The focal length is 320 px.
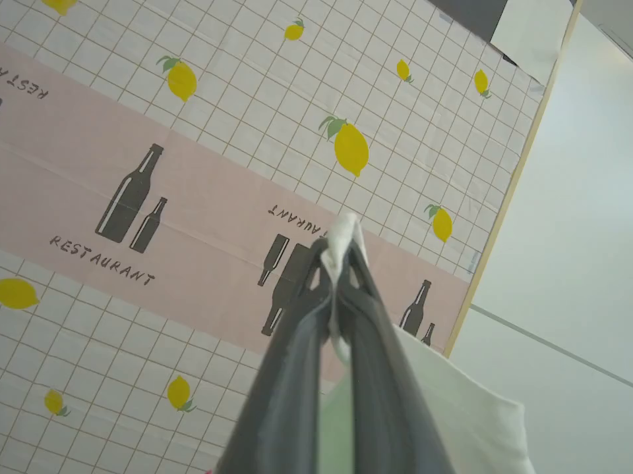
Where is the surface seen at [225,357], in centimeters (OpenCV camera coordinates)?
(-17.0, 22.4, 60.7)

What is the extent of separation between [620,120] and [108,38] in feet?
4.54

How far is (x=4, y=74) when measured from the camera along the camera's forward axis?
1.732 feet

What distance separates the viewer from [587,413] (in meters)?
0.98

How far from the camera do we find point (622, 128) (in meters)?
0.94

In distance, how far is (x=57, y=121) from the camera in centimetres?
54.9

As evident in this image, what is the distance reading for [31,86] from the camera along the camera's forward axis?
21.15 inches

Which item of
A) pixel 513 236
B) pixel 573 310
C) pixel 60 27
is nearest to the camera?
pixel 60 27

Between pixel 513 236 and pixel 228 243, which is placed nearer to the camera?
pixel 228 243

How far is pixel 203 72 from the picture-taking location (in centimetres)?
59.3

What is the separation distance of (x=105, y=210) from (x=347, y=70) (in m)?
0.54

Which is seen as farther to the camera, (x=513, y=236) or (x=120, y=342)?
(x=513, y=236)

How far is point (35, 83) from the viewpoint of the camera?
538 mm

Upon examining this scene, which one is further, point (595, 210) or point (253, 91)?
point (595, 210)

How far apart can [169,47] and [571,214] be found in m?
1.09

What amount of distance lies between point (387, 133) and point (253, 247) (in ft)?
1.21

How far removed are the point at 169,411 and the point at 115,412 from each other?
91 mm

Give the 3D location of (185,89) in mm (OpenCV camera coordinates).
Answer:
(-244, -277, 587)

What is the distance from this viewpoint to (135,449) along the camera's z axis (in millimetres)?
577

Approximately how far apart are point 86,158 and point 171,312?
1.026 feet

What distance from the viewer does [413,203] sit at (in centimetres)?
68.8

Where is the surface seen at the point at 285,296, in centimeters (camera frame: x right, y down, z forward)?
(-6.0, 11.5, 63.1)

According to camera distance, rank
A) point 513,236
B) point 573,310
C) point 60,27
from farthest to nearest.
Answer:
point 573,310
point 513,236
point 60,27
